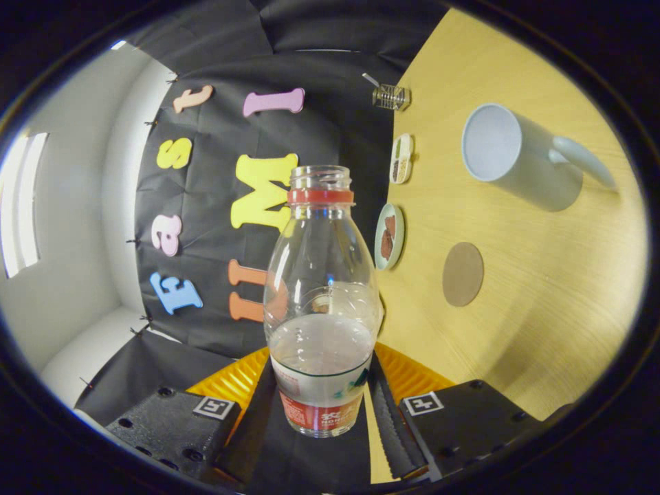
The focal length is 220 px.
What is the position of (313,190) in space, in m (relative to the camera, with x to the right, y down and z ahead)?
(-0.007, -0.028, 0.091)

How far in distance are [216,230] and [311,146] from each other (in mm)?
563

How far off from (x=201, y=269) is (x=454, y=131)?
1054 millimetres

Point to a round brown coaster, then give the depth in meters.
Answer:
(463,273), 0.278 meters

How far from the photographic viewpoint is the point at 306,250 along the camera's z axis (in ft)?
0.303

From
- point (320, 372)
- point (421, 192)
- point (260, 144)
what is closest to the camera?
point (320, 372)

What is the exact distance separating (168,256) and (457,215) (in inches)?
45.18

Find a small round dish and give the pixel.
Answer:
(390,236)

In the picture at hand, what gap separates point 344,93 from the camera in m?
0.735

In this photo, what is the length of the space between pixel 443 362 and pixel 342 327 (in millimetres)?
283

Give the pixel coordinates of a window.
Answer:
(20,203)

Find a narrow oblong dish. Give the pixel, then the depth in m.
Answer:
(401, 159), 0.537 m

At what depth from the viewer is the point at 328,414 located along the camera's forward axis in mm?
95

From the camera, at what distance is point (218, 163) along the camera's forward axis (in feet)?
2.625

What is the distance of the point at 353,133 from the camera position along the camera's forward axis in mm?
776

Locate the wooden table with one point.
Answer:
(546,324)

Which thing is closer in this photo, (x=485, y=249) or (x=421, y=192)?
(x=485, y=249)

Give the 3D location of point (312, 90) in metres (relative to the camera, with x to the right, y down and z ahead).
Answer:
(-0.064, -0.799, 0.730)

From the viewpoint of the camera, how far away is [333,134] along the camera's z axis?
0.776m

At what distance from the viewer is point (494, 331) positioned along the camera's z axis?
18.5cm

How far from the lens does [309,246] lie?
0.304 ft

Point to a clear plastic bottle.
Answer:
(320, 289)
